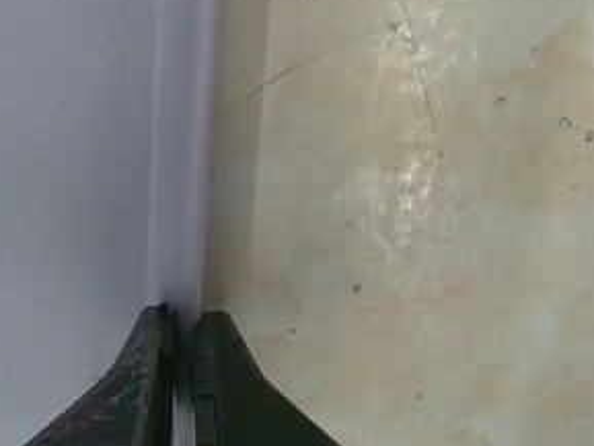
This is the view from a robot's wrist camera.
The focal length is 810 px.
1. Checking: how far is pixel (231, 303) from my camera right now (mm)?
154
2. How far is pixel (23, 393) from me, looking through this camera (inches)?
6.0
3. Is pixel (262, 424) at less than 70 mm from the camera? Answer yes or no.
No.
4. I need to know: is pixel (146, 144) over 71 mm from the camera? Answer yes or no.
Yes.
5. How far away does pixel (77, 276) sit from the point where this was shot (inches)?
5.8
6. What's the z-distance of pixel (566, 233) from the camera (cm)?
15.6
